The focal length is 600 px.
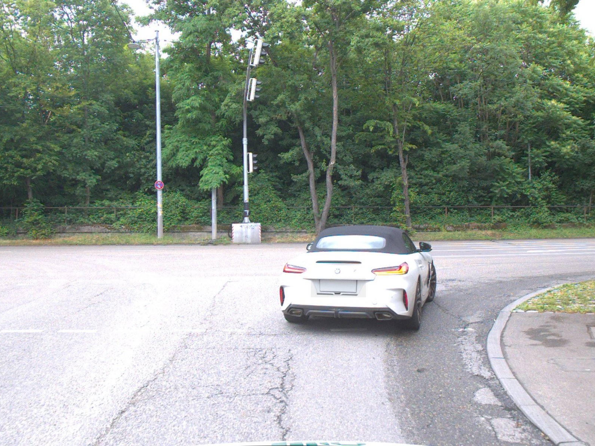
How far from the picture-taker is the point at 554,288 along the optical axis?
1116cm

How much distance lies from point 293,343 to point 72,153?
26291 mm

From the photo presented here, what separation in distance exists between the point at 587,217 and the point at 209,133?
2096 centimetres

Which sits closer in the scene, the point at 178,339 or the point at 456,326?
the point at 178,339

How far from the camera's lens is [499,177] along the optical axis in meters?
32.7

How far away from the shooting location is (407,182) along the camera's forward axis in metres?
30.9

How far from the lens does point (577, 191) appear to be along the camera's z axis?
113 feet

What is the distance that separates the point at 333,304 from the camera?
23.9ft

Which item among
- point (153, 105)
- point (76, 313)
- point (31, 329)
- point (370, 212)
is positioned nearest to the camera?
point (31, 329)

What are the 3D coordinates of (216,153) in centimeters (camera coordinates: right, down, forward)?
(-414, -339, 3077)

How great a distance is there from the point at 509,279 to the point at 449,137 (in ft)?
67.4

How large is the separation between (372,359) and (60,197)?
29.1 m

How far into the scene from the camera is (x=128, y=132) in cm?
3732

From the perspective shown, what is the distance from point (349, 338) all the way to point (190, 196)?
26547mm

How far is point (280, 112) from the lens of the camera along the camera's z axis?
31.3m

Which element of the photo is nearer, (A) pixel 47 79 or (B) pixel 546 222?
(A) pixel 47 79

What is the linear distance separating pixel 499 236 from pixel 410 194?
16.6ft

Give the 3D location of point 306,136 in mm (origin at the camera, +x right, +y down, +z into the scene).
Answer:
(523, -4607, 33622)

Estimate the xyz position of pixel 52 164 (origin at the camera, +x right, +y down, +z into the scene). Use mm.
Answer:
(-11767, -2706, 28624)

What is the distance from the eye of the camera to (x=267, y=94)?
104 ft

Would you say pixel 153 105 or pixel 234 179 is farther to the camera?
pixel 153 105

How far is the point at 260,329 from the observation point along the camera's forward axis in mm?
8128

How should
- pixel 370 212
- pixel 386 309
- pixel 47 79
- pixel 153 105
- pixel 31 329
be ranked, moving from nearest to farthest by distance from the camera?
pixel 386 309 → pixel 31 329 → pixel 47 79 → pixel 370 212 → pixel 153 105
